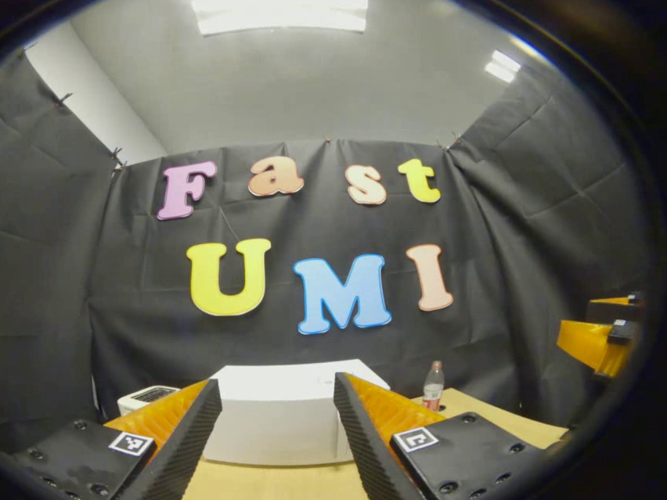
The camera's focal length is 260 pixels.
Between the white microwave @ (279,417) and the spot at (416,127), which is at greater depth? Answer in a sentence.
Of the pair the white microwave @ (279,417) and the spot at (416,127), the one farther out is the spot at (416,127).
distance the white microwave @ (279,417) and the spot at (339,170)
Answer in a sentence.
Taking depth into account, the white microwave @ (279,417) and the spot at (339,170) are 1196 millimetres apart.
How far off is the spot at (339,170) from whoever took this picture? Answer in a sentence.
Along the camera's viewing axis, the spot at (339,170) is 1228 millimetres out.
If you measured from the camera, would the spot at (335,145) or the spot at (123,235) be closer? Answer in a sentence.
Of the spot at (123,235) and the spot at (335,145), the one nearer the lens is the spot at (123,235).
